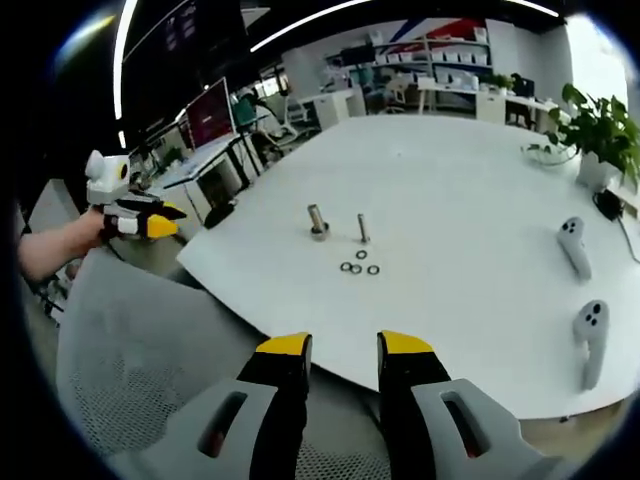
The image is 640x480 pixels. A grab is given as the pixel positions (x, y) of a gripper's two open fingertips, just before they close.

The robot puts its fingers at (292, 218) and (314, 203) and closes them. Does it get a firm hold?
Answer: No

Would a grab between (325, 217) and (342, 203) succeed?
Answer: No

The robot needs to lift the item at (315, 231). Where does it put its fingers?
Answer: [[304, 228], [329, 212]]

